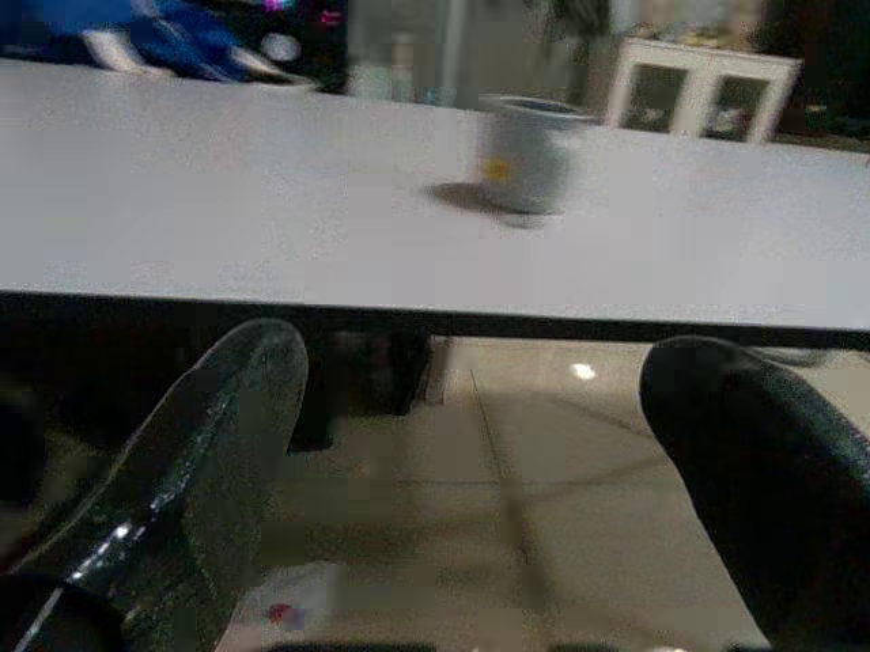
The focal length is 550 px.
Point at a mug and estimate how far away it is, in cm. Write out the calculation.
Location: (530, 143)
Endpoints: (482, 150), (574, 160)
Apparent size = √((574 - 482)² + (160 - 150)²) = 93 px
Real size ≈ 7.3 cm
Depth = focal length · real size / apparent size = 550 · 7.3 / 93 = 43.2 cm
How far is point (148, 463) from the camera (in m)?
0.060
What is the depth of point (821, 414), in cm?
7.0
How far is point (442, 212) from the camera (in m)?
0.441
